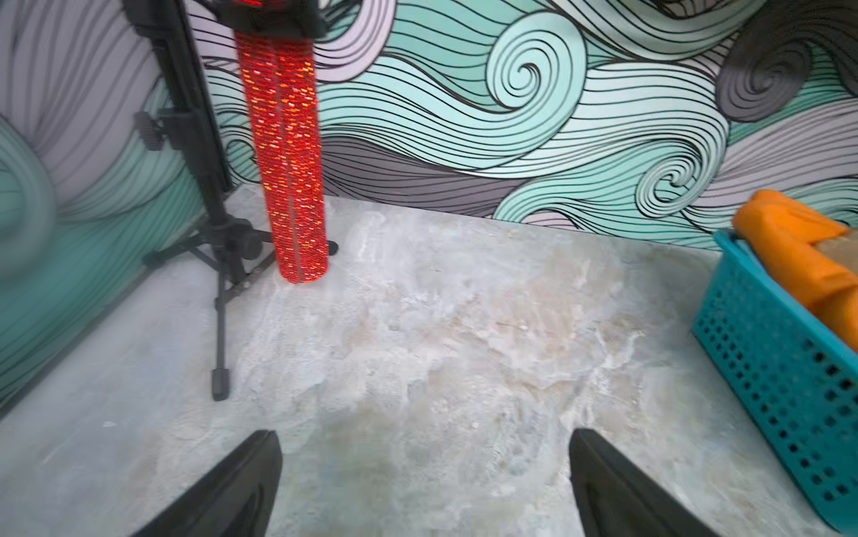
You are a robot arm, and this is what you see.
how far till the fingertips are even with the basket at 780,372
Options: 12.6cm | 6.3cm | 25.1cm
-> 12.6cm
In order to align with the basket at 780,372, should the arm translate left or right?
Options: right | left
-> right
